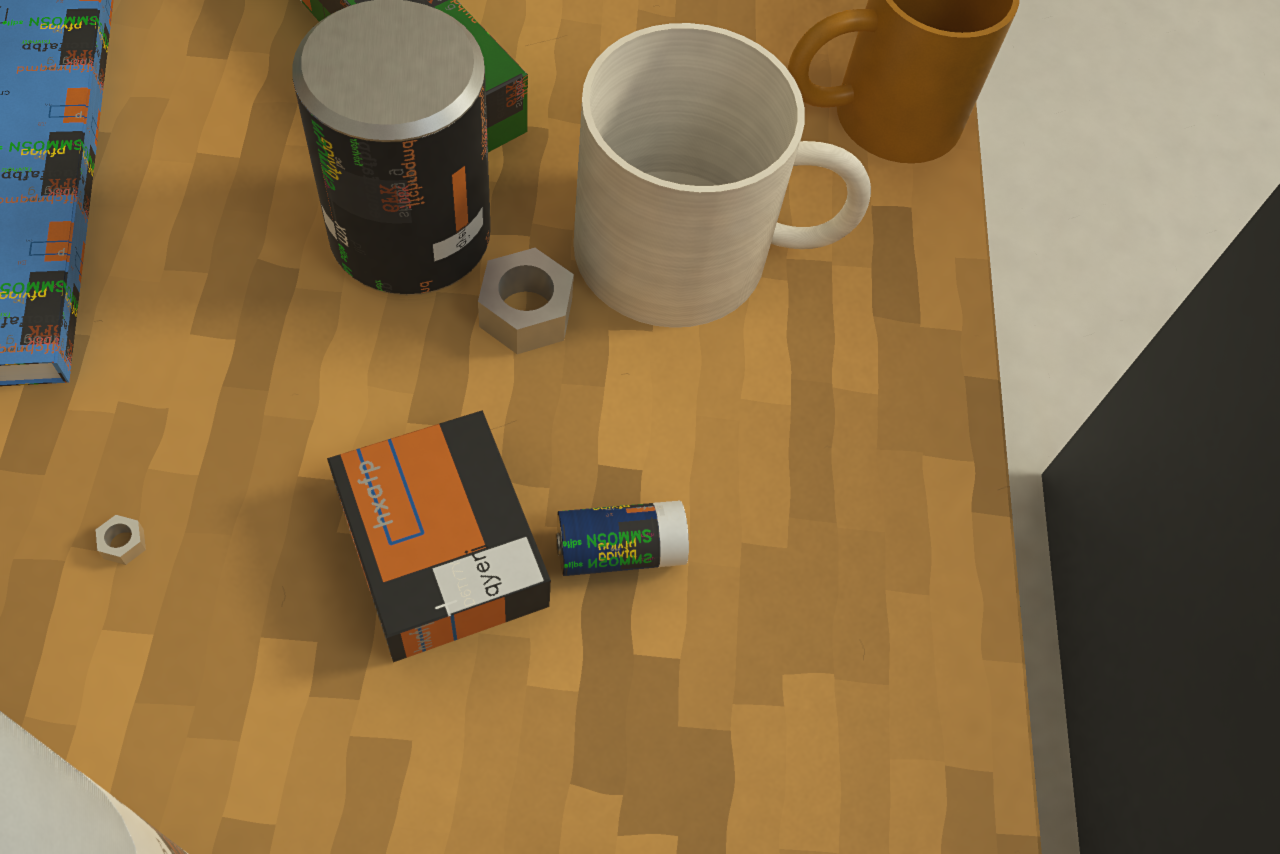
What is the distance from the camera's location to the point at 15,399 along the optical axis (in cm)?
52.0

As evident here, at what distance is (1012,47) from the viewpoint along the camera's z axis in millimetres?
1611

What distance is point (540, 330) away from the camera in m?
0.54

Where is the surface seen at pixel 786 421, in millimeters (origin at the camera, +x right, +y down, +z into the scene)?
(64, -2, 545)

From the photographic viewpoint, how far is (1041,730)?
3.850 ft

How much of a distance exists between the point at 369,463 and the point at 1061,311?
1106mm

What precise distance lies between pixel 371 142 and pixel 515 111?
13.9 cm

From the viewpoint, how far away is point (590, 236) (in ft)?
1.77

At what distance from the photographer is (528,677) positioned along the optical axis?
0.48 metres

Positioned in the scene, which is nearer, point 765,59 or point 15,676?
point 15,676

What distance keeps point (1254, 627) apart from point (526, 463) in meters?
0.60

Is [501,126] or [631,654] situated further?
[501,126]

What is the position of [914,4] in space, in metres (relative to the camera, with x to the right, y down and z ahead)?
(0.136, -0.209, 0.614)

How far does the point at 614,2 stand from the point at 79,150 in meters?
0.28

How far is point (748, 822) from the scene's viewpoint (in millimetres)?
461

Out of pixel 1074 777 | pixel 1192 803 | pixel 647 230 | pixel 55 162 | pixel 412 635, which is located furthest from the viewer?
pixel 1074 777

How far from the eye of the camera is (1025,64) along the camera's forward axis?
1598mm
